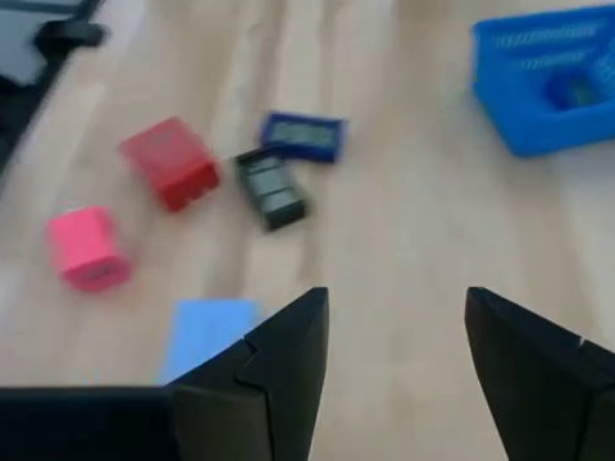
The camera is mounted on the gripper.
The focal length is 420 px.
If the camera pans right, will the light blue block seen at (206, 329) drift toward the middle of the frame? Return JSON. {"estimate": "no"}
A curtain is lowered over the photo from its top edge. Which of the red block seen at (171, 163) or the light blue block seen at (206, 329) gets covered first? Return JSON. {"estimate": "the red block"}
